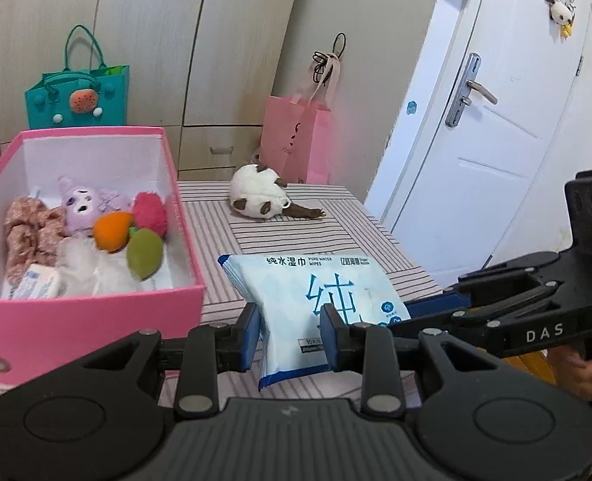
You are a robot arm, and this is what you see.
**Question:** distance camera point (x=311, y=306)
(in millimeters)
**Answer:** 168

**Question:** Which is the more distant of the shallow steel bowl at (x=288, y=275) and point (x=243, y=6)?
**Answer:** not in this picture

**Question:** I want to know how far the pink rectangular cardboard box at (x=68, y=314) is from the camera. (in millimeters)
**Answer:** 150

